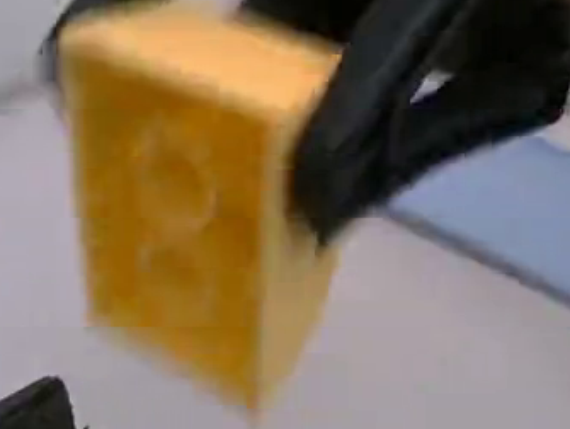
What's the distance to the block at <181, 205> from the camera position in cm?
8.0
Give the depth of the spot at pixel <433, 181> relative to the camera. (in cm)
61.5
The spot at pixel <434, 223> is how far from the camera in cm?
55.9
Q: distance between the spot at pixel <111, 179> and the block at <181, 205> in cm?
1.0
